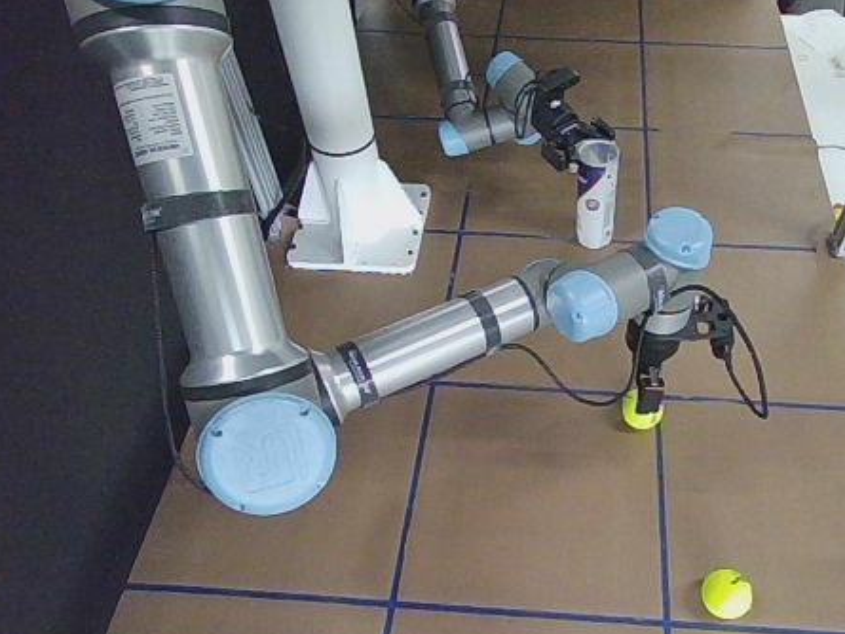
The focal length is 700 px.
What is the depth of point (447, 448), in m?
1.173
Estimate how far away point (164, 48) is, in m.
0.542
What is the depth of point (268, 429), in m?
0.607
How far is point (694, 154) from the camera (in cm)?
163.2
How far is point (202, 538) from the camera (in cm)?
108.2
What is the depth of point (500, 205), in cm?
152.1
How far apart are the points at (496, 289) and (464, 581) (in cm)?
44.4
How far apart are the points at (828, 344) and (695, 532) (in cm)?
48.4
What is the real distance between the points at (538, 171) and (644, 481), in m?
0.821
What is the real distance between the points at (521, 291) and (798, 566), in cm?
59.7
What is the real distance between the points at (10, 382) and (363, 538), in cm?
50.2
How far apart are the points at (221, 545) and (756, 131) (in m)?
1.486
